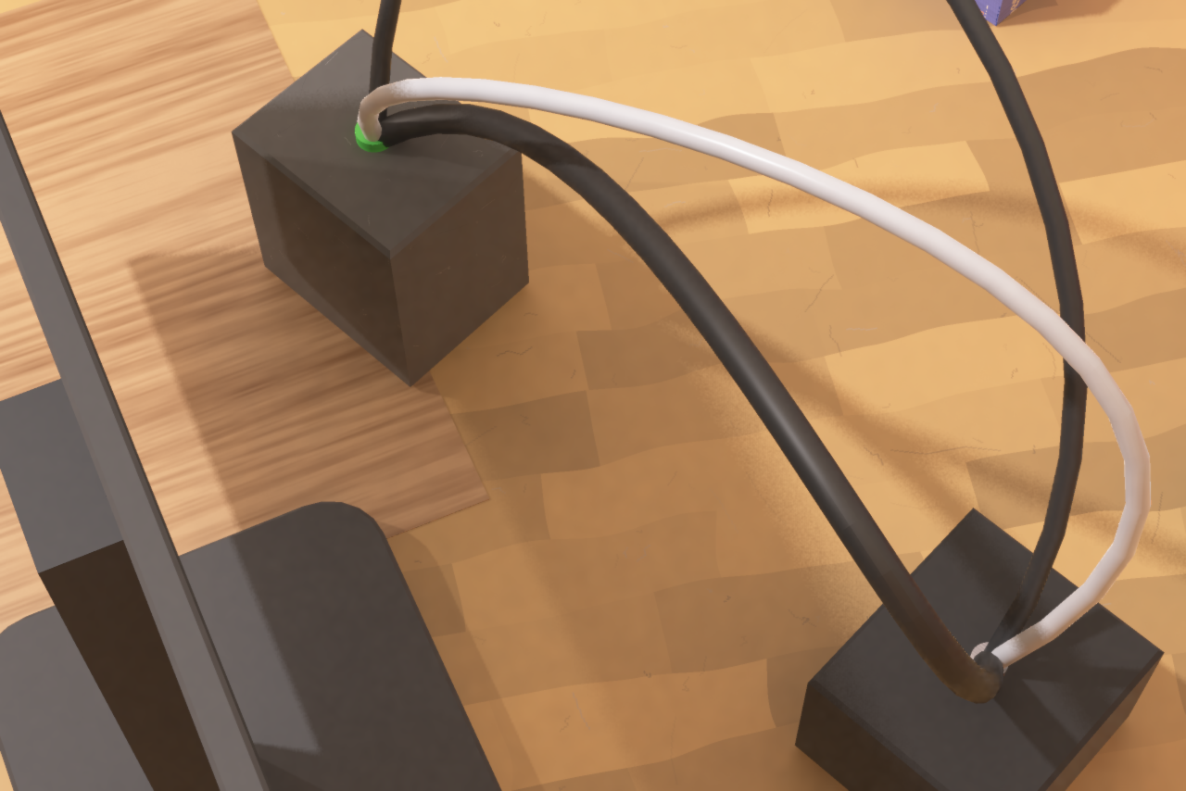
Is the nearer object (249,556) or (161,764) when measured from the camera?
(161,764)

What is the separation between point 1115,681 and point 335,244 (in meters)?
0.349

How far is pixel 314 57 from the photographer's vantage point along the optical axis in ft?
3.283

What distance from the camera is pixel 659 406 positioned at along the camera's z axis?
90.1cm

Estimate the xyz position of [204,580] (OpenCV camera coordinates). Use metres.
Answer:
(-0.157, 0.075, 0.849)

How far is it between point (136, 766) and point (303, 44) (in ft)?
1.210

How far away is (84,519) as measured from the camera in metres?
0.560

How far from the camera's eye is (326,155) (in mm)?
844

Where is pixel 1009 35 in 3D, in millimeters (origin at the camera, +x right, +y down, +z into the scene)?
(199, -172, 1005)

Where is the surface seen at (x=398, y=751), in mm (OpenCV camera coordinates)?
(-75, 137, 811)

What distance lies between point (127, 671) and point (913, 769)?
0.288 metres

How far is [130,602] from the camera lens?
1.919ft

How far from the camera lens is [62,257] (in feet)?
3.091

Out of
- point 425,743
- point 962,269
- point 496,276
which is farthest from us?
point 496,276

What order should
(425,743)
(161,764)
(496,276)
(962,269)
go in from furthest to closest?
(496,276) → (425,743) → (161,764) → (962,269)

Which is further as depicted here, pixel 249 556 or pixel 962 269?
pixel 249 556

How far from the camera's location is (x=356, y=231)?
827mm

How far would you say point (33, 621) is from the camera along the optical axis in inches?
33.08

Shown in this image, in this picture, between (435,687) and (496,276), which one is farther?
(496,276)

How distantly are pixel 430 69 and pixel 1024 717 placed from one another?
0.430 meters

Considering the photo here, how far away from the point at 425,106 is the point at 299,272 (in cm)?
11.9

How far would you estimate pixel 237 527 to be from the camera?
87.2 cm

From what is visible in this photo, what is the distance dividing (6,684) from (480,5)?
1.307 ft
